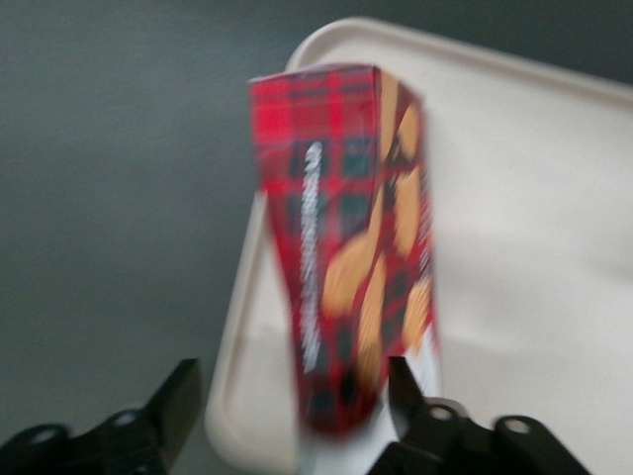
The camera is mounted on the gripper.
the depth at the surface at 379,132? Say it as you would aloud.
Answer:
thirteen centimetres
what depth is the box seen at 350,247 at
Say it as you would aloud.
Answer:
thirteen centimetres
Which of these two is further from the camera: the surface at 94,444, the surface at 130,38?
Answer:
the surface at 130,38
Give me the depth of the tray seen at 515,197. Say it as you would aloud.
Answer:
twenty-two centimetres
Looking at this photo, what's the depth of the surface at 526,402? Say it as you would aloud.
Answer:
twenty-four centimetres
